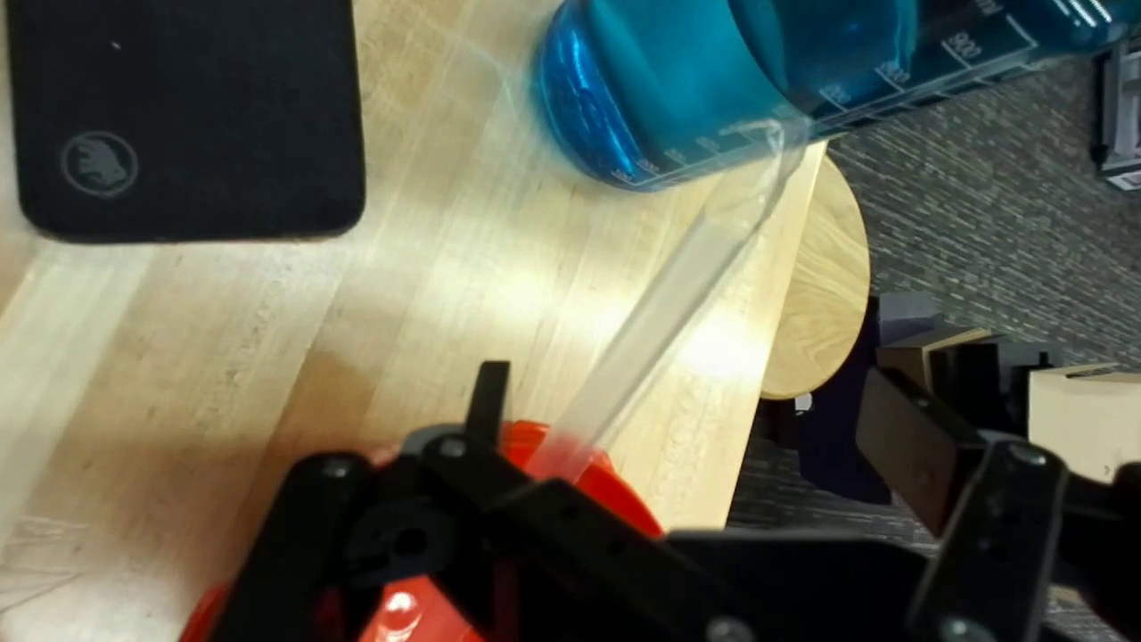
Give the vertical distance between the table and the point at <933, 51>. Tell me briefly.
Measured up from the table, the point at <933, 51> is at 15 centimeters.
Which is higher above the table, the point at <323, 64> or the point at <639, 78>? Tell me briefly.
Of the point at <323, 64> and the point at <639, 78>, the point at <639, 78> is higher.
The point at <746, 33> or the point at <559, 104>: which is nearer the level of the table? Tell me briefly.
Of the point at <746, 33> and the point at <559, 104>, the point at <559, 104> is lower.
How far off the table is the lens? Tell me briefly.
The lens's height over the table is 24 centimeters.
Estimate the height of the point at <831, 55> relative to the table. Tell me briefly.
Measured up from the table, the point at <831, 55> is at 13 centimeters.
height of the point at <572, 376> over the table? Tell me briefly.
Measured up from the table, the point at <572, 376> is at 0 centimeters.
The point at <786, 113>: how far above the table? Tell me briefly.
Measured up from the table, the point at <786, 113> is at 11 centimeters.
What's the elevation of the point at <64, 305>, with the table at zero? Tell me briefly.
Relative to the table, the height of the point at <64, 305> is 0 centimeters.
